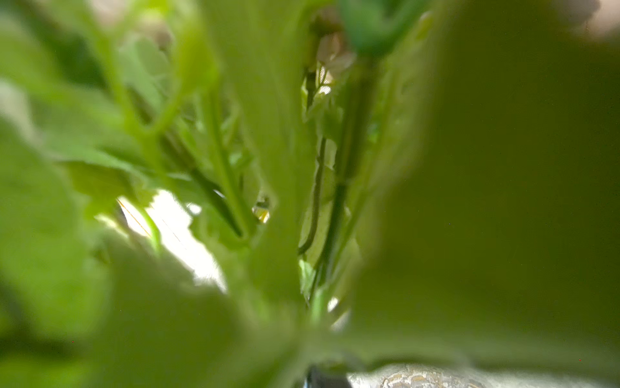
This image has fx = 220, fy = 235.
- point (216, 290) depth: 5.8 cm.
